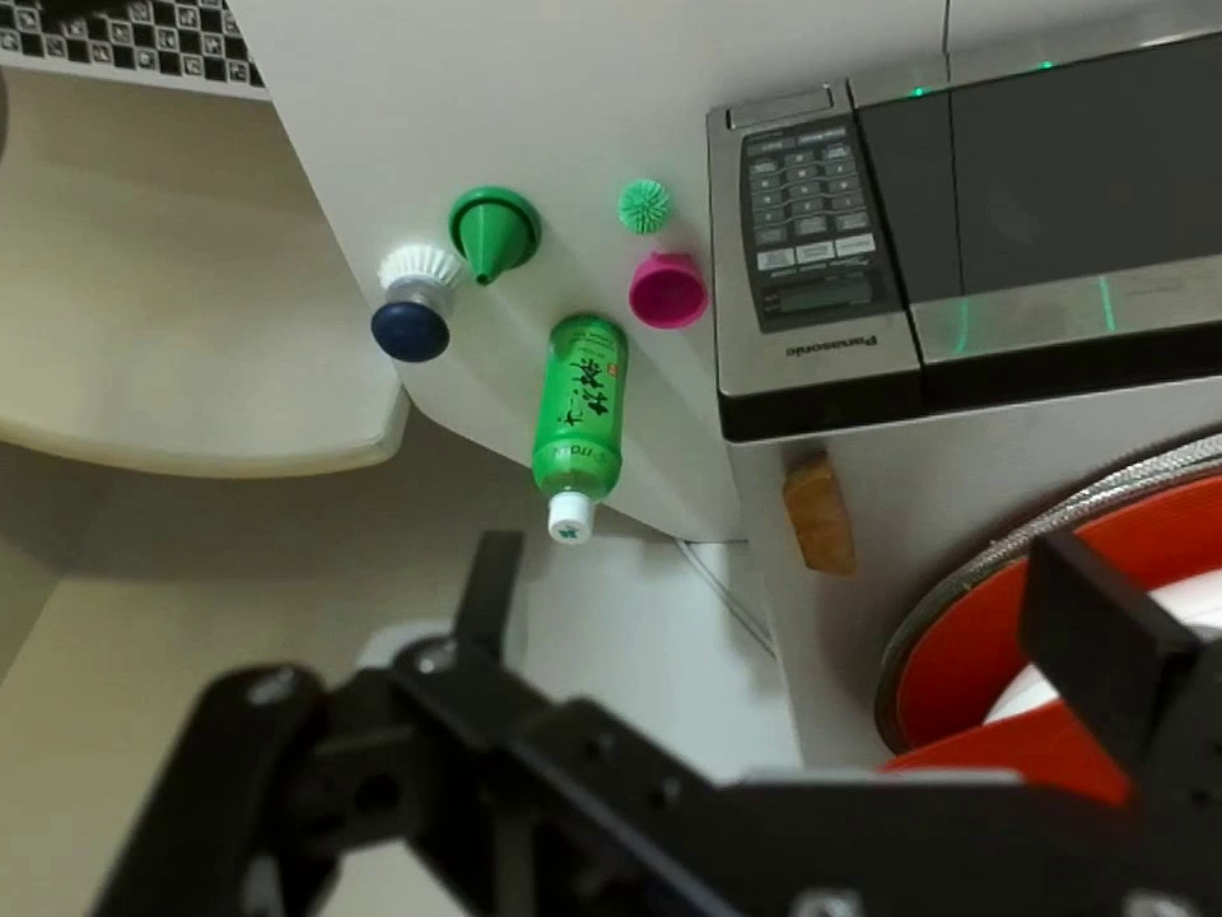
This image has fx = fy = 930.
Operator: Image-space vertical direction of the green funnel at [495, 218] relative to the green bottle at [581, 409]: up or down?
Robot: up
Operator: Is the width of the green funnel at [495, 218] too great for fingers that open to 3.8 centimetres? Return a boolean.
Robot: true
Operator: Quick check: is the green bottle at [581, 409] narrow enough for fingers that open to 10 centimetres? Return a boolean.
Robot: true
